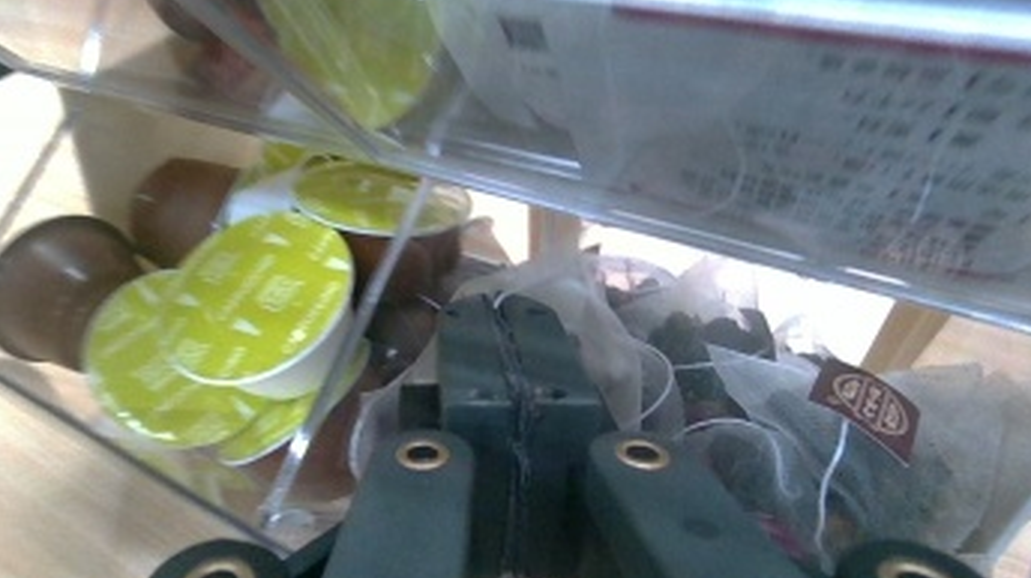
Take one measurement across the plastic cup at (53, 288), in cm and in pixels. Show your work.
True size ≈ 5.0 cm
Opposite edges: (11, 355), (98, 218)
Apparent size = √((98 − 11)² + (355 − 218)²) = 162 px
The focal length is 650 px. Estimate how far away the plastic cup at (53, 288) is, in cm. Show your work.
Depth = focal length × true size ÷ apparent size = 650 × 5.0 ÷ 162 = 20.1 cm
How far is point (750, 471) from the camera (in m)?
0.135
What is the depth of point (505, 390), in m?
0.084
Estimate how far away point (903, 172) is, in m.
0.079
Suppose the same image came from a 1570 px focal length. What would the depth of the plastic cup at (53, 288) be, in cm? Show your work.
Depth = focal length × true size ÷ apparent size = 1570 × 5.0 ÷ 162 = 48.5 cm
